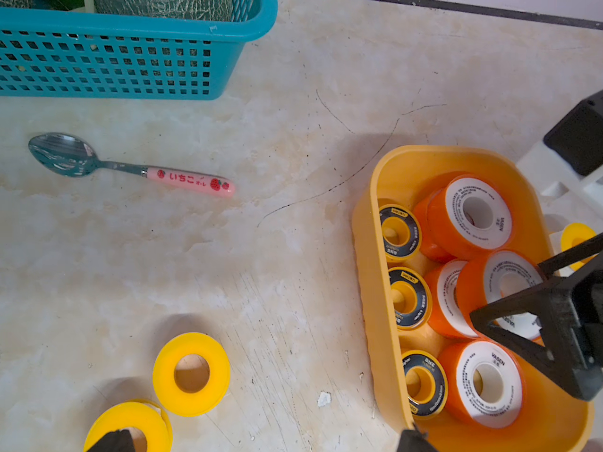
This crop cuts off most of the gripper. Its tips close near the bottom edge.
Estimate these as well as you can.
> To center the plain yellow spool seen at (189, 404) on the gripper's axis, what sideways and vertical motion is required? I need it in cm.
4.9cm left / 9.7cm down
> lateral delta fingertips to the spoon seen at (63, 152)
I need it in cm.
16.5cm left
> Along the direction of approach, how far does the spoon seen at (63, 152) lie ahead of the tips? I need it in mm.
222mm
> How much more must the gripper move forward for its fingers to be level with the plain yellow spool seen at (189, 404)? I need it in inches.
4.0in
